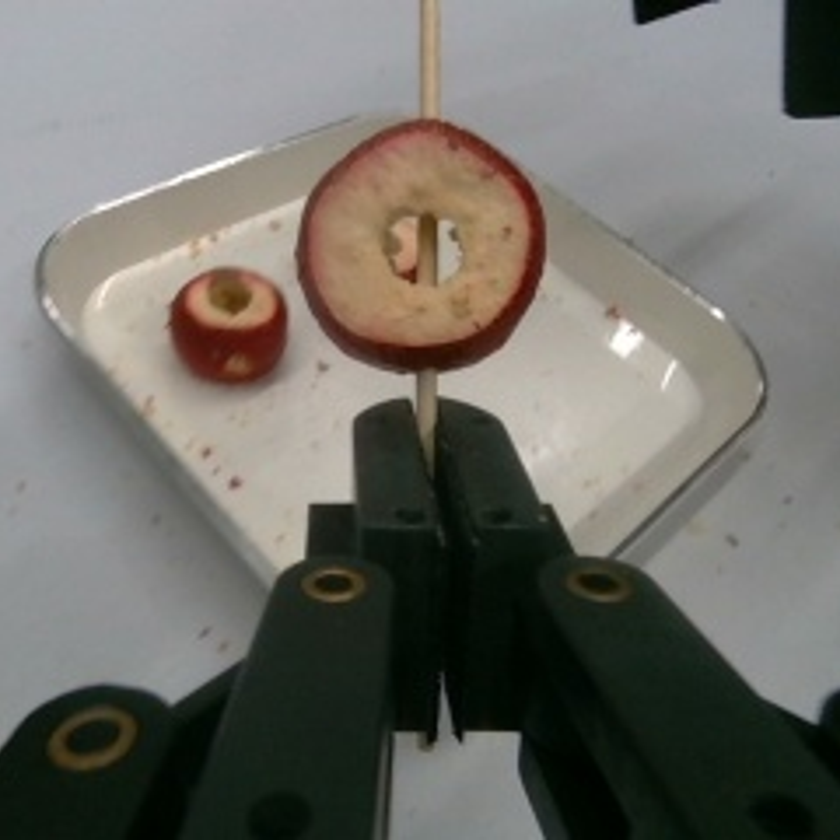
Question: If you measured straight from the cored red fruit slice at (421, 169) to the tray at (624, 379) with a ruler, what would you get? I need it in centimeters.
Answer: Close to 15 centimeters.

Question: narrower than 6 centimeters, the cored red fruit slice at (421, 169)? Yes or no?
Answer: yes

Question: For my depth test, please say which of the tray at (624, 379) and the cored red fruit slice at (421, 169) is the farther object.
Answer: That's the tray.

